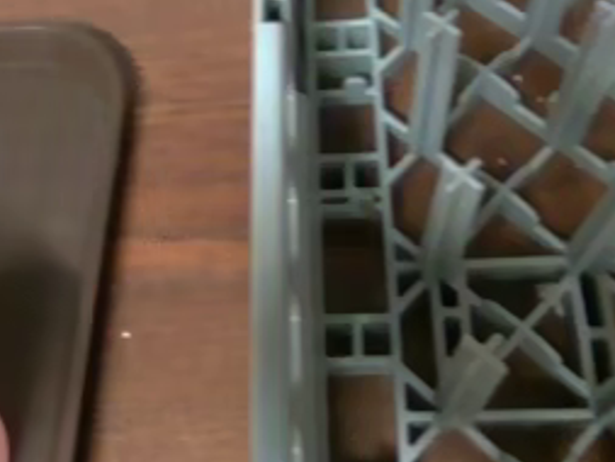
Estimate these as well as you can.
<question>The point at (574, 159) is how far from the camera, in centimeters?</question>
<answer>approx. 31.9cm</answer>
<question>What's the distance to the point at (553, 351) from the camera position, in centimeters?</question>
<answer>approx. 27.7cm</answer>
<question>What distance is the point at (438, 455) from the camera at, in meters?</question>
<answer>approx. 0.286m</answer>
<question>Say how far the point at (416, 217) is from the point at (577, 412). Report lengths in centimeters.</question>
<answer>approx. 9.1cm</answer>
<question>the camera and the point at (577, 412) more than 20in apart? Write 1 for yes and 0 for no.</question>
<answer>0</answer>
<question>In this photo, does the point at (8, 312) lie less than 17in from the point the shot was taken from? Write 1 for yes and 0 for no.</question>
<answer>1</answer>
